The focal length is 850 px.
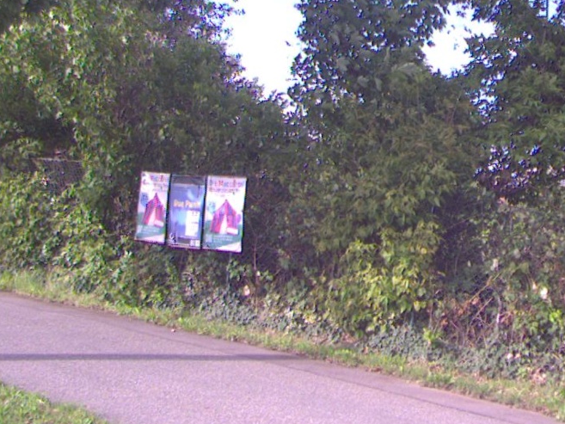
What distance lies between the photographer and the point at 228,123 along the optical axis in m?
11.4

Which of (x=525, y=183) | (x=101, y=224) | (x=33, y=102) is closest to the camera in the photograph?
(x=525, y=183)

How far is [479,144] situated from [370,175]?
132cm

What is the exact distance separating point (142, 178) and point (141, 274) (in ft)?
4.13

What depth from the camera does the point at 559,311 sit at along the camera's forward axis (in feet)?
25.1

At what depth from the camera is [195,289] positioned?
10.9 meters

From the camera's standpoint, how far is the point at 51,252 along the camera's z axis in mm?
12709

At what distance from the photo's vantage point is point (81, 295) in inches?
471

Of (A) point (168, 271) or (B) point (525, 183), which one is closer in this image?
(B) point (525, 183)

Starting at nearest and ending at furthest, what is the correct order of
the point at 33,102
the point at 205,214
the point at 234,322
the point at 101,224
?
the point at 234,322
the point at 205,214
the point at 101,224
the point at 33,102

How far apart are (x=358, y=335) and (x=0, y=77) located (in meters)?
6.29

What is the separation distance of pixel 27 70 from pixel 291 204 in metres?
4.73

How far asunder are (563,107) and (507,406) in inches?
151

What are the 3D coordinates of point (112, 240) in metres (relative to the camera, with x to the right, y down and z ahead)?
(-2.21, 0.39, 11.91)

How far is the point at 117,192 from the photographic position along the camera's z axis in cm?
1184

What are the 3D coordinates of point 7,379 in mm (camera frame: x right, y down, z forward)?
(-2101, 1270, 7009)

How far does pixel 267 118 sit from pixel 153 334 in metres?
3.14

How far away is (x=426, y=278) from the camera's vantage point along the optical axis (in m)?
8.45

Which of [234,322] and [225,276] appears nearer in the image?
[234,322]

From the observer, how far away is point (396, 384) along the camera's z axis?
7838mm

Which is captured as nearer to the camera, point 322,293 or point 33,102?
point 322,293

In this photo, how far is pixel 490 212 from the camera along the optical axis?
909 cm

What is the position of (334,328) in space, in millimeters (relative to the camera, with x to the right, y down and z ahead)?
(584, 1229, 9342)
